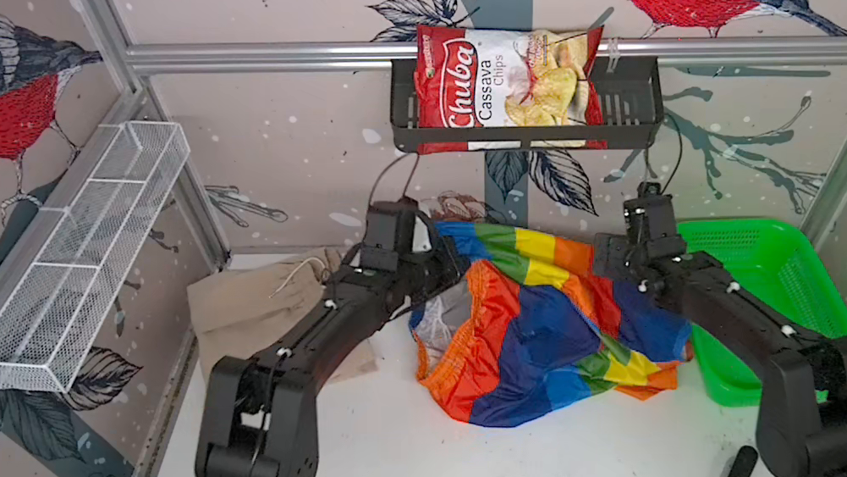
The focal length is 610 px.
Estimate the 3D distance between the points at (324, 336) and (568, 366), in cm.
49.7
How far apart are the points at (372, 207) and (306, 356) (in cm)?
26.5
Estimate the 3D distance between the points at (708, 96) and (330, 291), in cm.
75.2
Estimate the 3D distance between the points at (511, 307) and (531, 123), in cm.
29.4
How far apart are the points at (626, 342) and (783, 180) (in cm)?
48.8
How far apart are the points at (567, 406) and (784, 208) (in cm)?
64.1
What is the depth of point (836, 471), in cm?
60.0
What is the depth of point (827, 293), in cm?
105.1
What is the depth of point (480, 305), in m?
0.990
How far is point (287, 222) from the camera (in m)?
1.252
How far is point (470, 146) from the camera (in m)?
0.933
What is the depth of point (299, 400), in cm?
53.1
